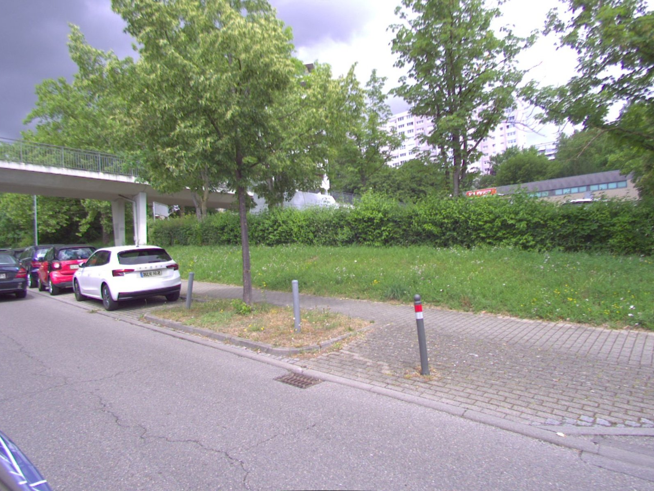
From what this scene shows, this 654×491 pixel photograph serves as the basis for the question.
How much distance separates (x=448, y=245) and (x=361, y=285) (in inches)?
146

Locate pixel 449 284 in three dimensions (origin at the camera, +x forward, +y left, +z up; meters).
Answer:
(8.67, -2.61, -0.81)

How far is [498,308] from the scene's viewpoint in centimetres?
731

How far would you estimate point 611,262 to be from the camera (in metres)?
8.33

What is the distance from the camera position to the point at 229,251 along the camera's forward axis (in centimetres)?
1643

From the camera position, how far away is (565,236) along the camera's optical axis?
10.2m

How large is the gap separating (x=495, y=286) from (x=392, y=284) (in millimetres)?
2226

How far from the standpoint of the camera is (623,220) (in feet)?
29.4

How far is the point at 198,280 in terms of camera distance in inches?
562

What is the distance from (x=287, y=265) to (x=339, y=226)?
2555mm

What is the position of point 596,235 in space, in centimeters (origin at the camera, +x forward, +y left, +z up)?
(966, -639, 23)

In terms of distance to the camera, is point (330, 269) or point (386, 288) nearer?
point (386, 288)

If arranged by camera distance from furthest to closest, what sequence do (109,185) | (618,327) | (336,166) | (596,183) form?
(596,183) → (109,185) → (336,166) → (618,327)

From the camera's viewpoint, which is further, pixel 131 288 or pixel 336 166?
pixel 336 166

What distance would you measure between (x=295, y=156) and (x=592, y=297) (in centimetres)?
582

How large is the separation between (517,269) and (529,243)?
1.95m

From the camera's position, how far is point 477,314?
23.7 ft

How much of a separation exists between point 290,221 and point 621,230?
1043 cm

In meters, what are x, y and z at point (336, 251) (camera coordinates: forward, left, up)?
(13.30, -0.32, -0.18)

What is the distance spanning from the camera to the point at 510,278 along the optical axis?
8376 mm

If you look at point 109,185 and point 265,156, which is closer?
point 265,156

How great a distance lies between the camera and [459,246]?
1135cm

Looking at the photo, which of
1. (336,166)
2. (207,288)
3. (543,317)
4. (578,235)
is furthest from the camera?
(336,166)
